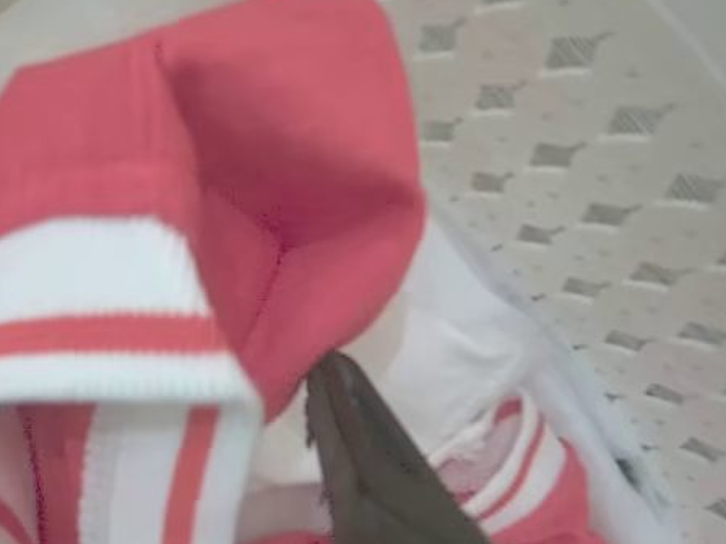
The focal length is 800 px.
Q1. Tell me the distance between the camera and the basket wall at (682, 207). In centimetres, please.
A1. 12.4

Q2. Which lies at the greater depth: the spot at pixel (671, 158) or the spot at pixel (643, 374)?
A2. spot at pixel (643, 374)

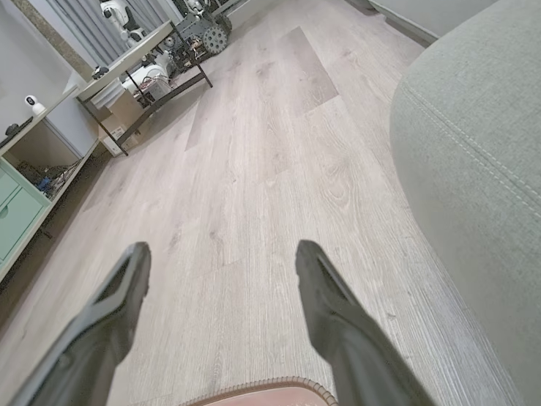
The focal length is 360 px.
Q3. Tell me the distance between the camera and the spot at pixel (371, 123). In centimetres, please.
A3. 111.7

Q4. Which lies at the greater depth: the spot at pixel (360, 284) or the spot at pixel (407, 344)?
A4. spot at pixel (360, 284)

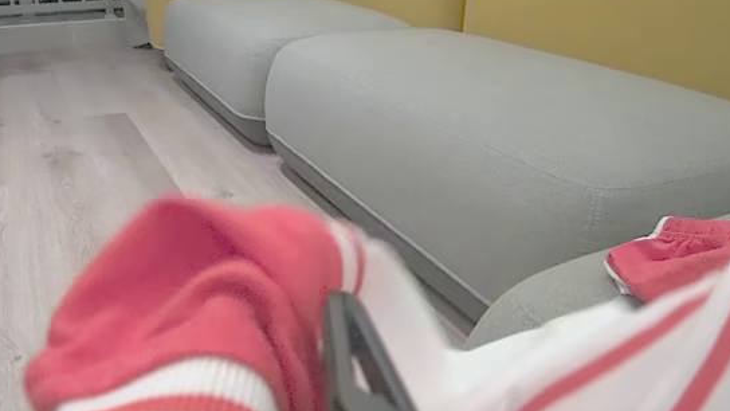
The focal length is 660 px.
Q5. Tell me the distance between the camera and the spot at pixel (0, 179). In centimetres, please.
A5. 175.9

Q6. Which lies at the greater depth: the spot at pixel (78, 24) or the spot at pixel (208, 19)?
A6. spot at pixel (78, 24)

